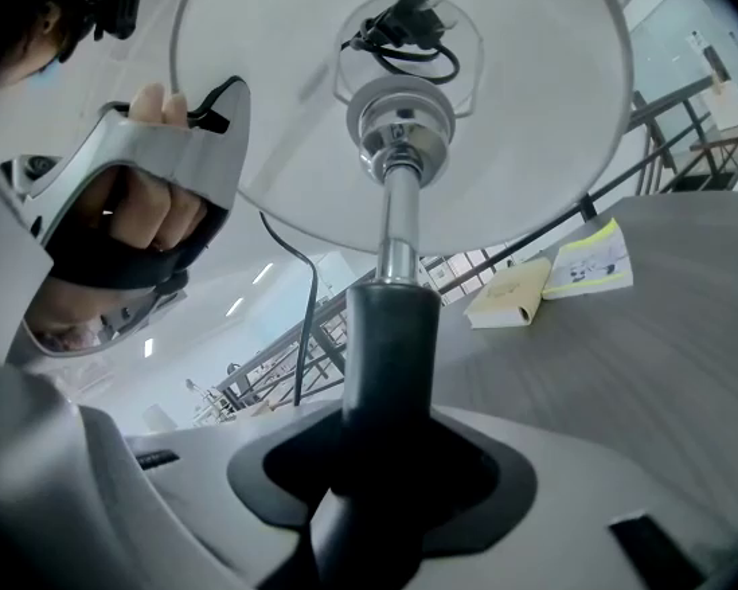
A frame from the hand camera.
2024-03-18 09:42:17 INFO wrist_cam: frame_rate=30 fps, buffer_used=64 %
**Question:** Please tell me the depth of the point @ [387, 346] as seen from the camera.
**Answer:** It's 0.068m away.

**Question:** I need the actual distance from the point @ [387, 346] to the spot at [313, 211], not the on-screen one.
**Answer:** Roughly 0.131m.

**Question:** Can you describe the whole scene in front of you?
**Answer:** I'm looking up at a lamp with a wide white shade and a shiny metal stem, with a black cord coiled inside the shade. To the left, a person's fingers are in a grey and black hand-held device, and to the right a yellowish book-like object and a piece of paper with yellow edges lie on a grey surface. Dark railings and a bright indoor space with ceiling lights are in the background.

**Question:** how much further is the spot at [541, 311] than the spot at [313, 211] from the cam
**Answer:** Approximately 0.179m.

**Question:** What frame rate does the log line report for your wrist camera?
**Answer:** The log line reports a frame rate of 30 fps.

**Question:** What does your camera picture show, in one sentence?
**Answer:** It shows a close view of a white-shaded lamp with a metal and black stem, with a hand in a grey device at the left and a grey surface holding a yellowish book-like object at the right.

